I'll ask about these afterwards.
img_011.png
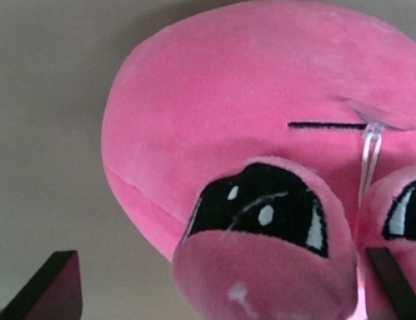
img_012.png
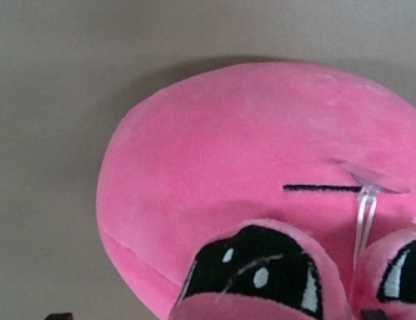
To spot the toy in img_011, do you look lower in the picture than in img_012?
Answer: No.
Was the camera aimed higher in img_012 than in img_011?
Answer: Yes.
